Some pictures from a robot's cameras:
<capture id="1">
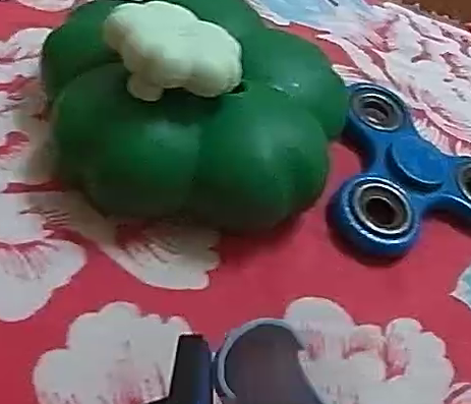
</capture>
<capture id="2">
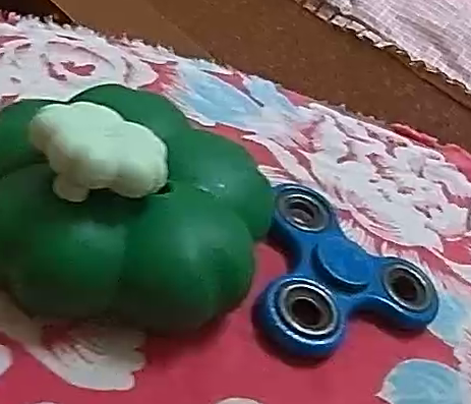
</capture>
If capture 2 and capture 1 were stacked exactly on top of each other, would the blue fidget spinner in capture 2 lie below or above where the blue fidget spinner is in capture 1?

below

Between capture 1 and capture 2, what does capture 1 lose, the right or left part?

right

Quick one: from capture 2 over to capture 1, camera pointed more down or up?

down

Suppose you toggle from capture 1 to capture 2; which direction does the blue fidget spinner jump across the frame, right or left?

left

